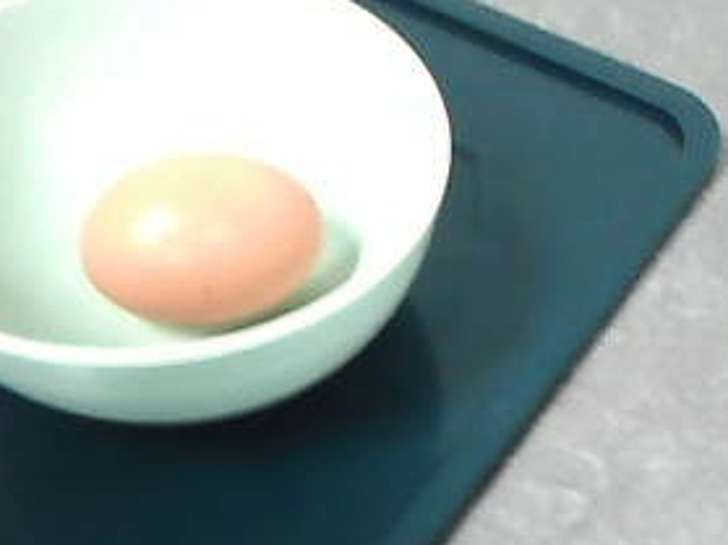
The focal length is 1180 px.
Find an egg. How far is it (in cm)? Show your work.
Position in the image: (197, 241)
Opposite edges: (82, 241), (322, 241)
Size in pixels = 322 − 82 = 240 px
True size ≈ 5.7 cm
Depth = focal length × true size / size in pixels = 1180 × 5.7 / 240 = 28.0 cm
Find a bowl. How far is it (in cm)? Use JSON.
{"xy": [82, 74], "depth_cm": 31.0}
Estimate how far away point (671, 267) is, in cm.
34.7
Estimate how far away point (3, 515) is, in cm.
28.1
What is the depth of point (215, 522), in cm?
28.4
